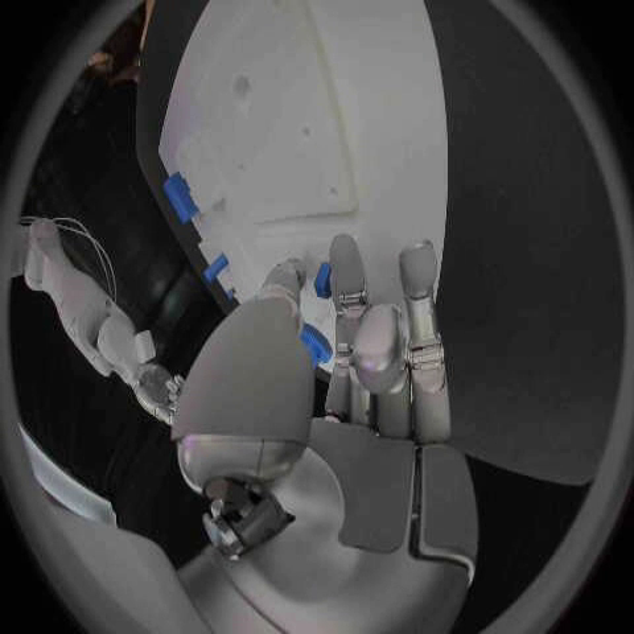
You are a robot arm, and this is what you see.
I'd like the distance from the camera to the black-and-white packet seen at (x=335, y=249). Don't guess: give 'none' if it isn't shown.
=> none
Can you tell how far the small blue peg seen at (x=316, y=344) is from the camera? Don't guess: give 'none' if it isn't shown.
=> 224 mm from the camera.
